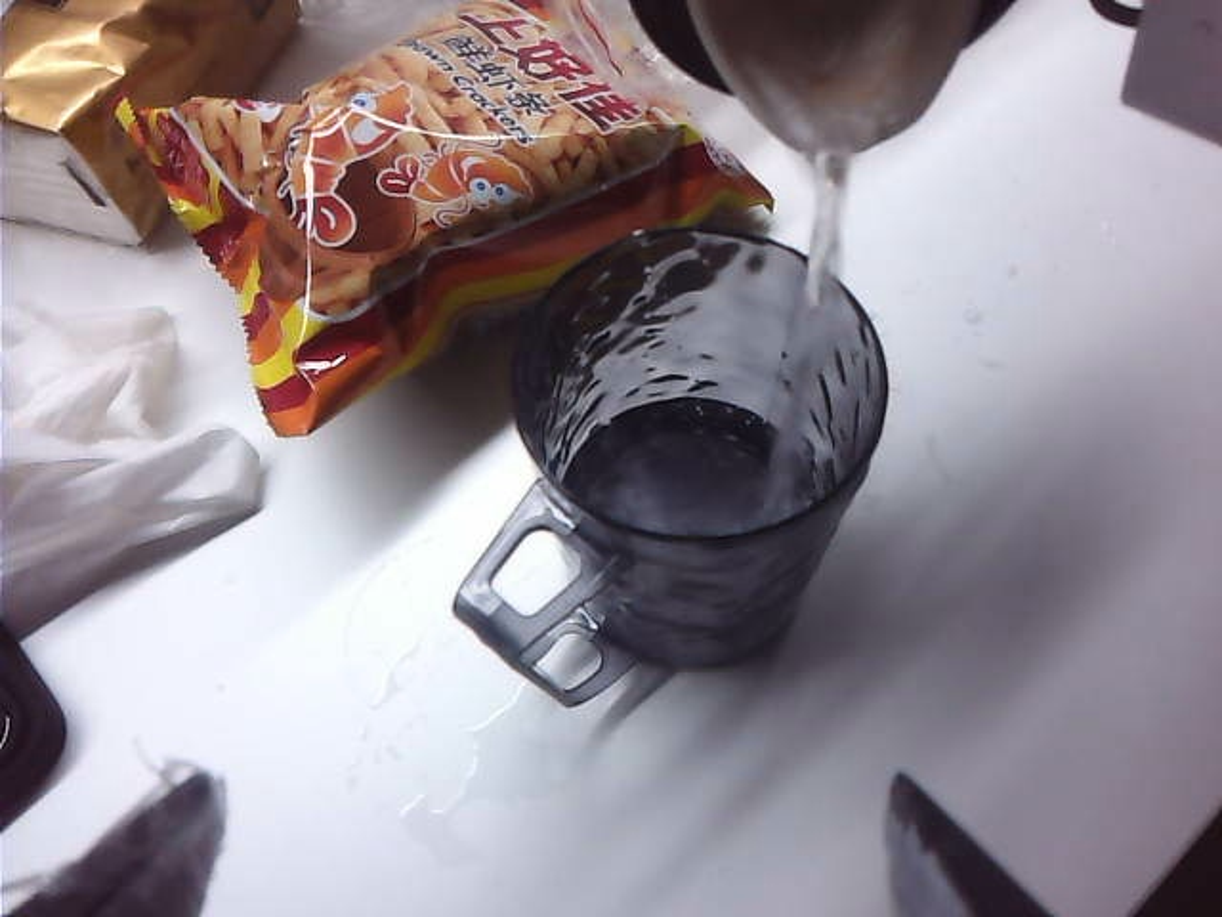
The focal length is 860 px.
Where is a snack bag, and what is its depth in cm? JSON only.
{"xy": [442, 182], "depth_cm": 24.6}
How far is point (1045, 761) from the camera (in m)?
0.229
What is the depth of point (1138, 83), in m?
0.348
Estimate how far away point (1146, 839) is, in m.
0.219
